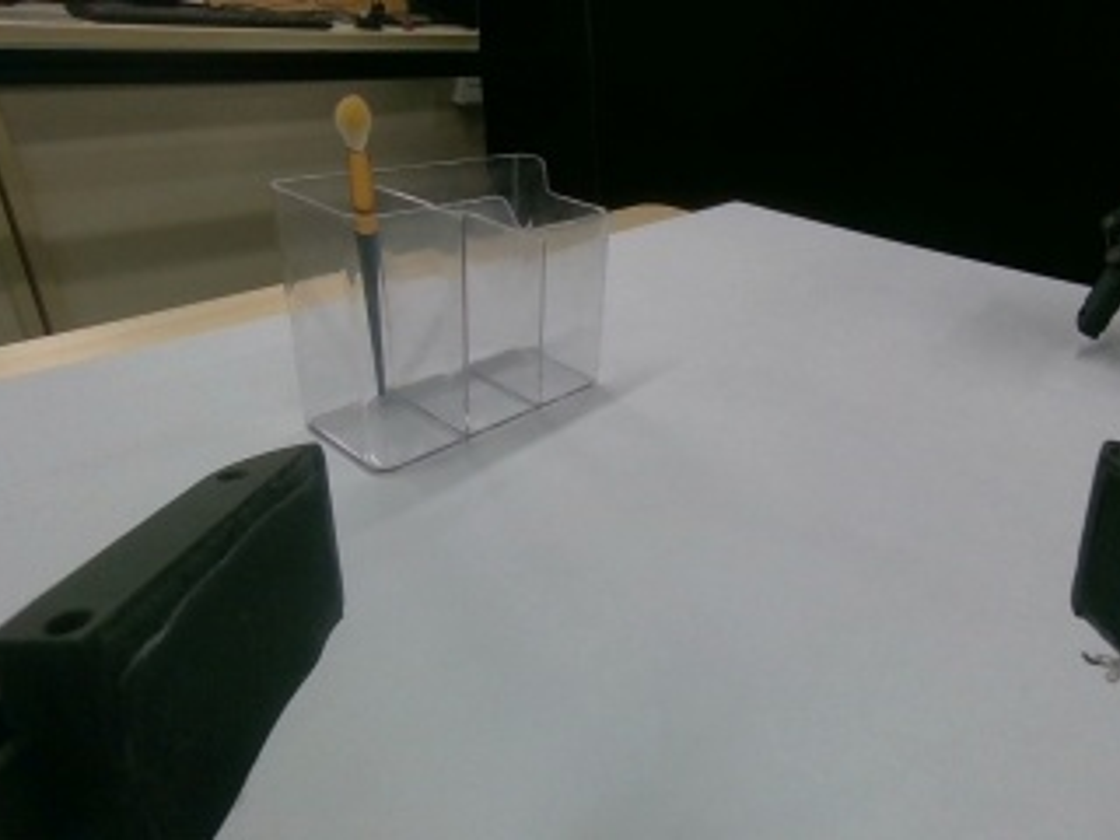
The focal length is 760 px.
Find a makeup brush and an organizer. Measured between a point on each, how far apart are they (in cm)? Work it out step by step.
Makeup brush: at (355, 117), depth ≈ 21.6 cm
Organizer: at (446, 306), depth ≈ 28.4 cm
Difference across the image ≈ 4.5 cm
Depth difference = 28.4 - 21.6 = 6.8 cm
Total distance = sqrt(difference across the image^2 + depth difference^2) = sqrt(4.5^2 + 6.8^2) = 8.2 cm
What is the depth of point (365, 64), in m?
1.170
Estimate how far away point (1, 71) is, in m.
0.827
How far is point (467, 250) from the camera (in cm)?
28.1
